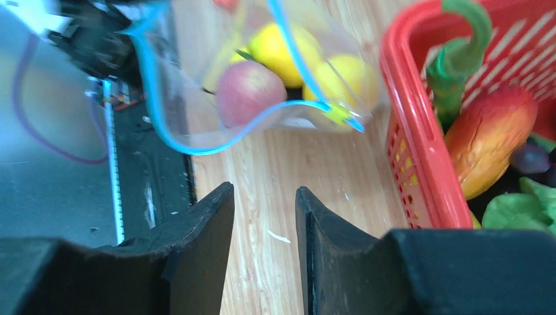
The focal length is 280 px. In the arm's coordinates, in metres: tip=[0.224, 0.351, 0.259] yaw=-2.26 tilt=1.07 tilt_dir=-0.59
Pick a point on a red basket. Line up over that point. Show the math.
Red basket: at (520, 59)
Where the gripper would land: (302, 201)
Error right in the picture ≈ 0.183 m
Error up in the picture ≈ 0.103 m
Picture right, in the arm's axes = (cos(yaw), sin(yaw)) = (cos(-2.26), sin(-2.26)) = (-0.636, -0.772)
Picture up, in the arm's axes = (-sin(yaw), cos(yaw)) = (0.772, -0.636)
Move = error right * picture right + error up * picture up = 0.183 * (-0.636, -0.772) + 0.103 * (0.772, -0.636) = (-0.037, -0.207) m
Goal = tip + move = (0.224, 0.351) + (-0.037, -0.207) = (0.187, 0.144) m
Distance to move = sqrt((-0.037)^2 + (-0.207)^2) = 0.210 m
Lined up to begin with (within 0.02 m)? 0.210 >= 0.02, so no
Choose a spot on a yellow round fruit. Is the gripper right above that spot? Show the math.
Yellow round fruit: at (267, 46)
Where the gripper would land: (302, 201)
Error right in the picture ≈ -0.022 m
Error up in the picture ≈ 0.156 m
Picture right, in the arm's axes = (cos(yaw), sin(yaw)) = (cos(-2.26), sin(-2.26)) = (-0.636, -0.772)
Picture up, in the arm's axes = (-sin(yaw), cos(yaw)) = (0.772, -0.636)
Move = error right * picture right + error up * picture up = -0.022 * (-0.636, -0.772) + 0.156 * (0.772, -0.636) = (0.134, -0.082) m
Goal = tip + move = (0.224, 0.351) + (0.134, -0.082) = (0.358, 0.269) m
Distance to move = sqrt(0.134^2 + (-0.082)^2) = 0.157 m
Lined up (within 0.02 m)? 0.157 >= 0.02, so no
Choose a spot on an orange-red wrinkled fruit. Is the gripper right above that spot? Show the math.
Orange-red wrinkled fruit: at (491, 128)
Where the gripper would land: (302, 201)
Error right in the picture ≈ 0.160 m
Error up in the picture ≈ 0.051 m
Picture right, in the arm's axes = (cos(yaw), sin(yaw)) = (cos(-2.26), sin(-2.26)) = (-0.636, -0.772)
Picture up, in the arm's axes = (-sin(yaw), cos(yaw)) = (0.772, -0.636)
Move = error right * picture right + error up * picture up = 0.160 * (-0.636, -0.772) + 0.051 * (0.772, -0.636) = (-0.062, -0.156) m
Goal = tip + move = (0.224, 0.351) + (-0.062, -0.156) = (0.162, 0.195) m
Distance to move = sqrt((-0.062)^2 + (-0.156)^2) = 0.168 m
Lined up (within 0.02 m)? 0.168 >= 0.02, so no
